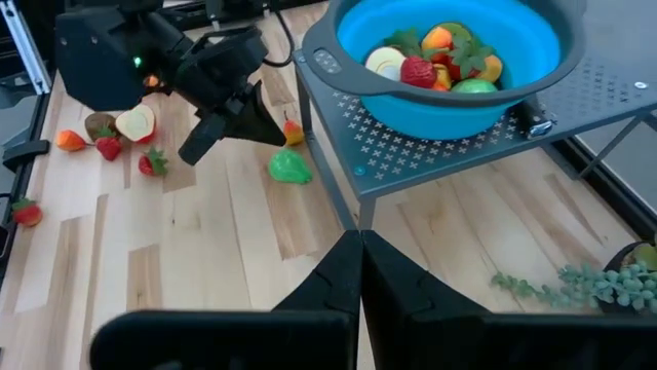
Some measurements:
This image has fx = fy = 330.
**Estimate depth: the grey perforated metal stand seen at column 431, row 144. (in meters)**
0.303m

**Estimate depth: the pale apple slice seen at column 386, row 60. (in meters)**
0.323m

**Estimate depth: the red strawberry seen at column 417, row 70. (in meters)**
0.283m

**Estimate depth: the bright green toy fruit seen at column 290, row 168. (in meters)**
0.446m

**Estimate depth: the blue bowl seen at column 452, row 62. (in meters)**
0.296m

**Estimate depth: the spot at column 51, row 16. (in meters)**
0.620m

